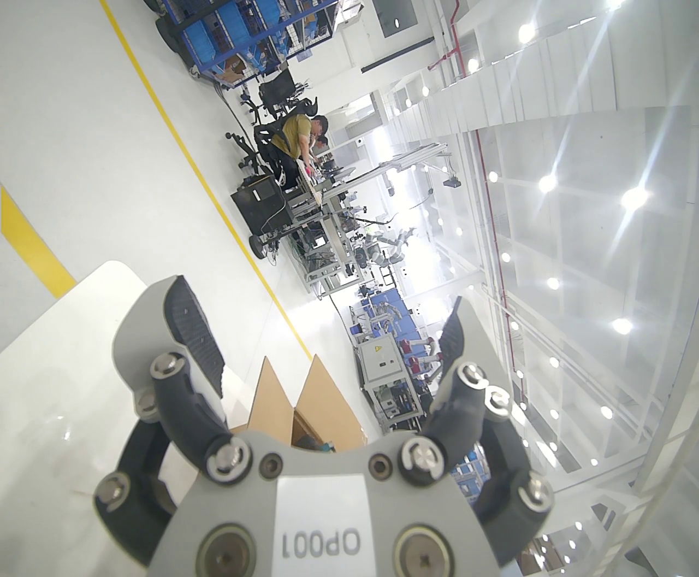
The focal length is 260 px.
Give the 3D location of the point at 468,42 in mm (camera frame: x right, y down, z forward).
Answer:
(2295, -4051, 4087)

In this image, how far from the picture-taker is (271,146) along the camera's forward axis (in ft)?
10.226

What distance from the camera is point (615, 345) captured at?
3579 mm

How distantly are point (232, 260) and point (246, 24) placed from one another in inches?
100.51

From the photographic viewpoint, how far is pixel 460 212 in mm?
6181

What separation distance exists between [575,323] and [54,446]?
19.441 ft

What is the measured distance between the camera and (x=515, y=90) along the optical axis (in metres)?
2.782

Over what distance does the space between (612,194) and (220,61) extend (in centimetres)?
467.3

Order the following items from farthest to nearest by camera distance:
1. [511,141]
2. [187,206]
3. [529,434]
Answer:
[529,434]
[511,141]
[187,206]

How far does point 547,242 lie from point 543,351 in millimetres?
2466

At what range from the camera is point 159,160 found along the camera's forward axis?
164.0cm

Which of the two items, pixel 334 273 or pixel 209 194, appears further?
pixel 334 273

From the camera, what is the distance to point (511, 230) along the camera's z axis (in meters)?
4.842

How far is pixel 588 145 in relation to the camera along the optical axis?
286.7cm

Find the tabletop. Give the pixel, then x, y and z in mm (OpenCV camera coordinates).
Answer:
(53, 381), at (-301, 106, 260)

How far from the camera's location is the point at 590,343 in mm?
4021

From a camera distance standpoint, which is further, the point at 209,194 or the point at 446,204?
the point at 446,204

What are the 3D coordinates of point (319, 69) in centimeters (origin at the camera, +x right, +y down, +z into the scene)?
(-25.2, -430.4, 509.4)
